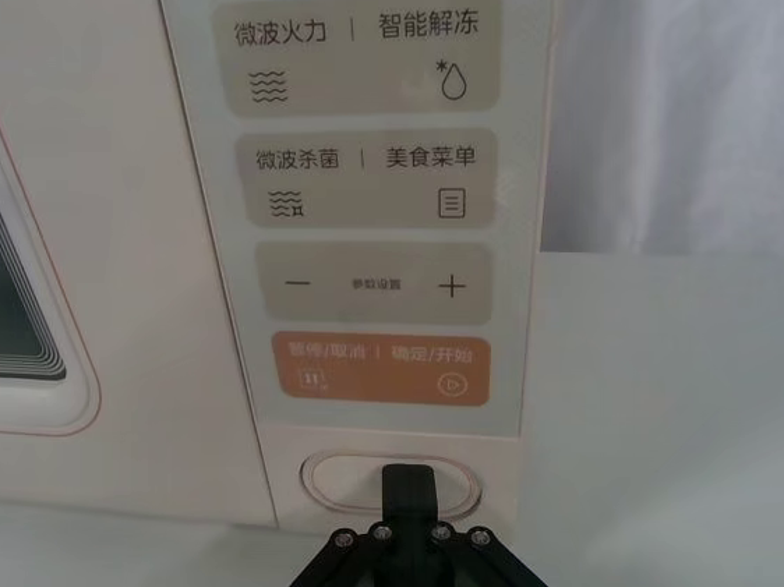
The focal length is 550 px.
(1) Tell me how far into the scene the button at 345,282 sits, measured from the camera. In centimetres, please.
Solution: Somewhere near 13.8 centimetres.
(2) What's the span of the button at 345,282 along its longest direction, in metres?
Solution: close to 0.058 metres
